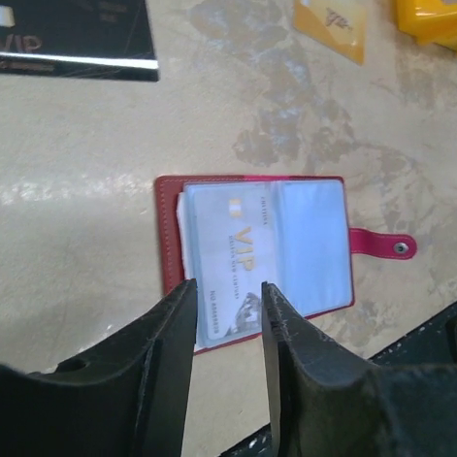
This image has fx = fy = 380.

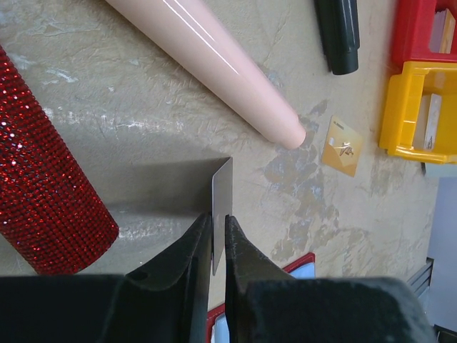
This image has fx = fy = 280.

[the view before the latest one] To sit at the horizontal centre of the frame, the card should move left.
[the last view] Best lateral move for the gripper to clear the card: left.
